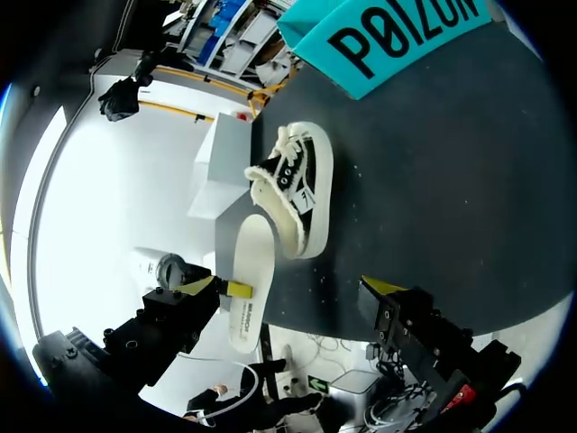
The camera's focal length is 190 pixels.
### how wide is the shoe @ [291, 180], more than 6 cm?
yep

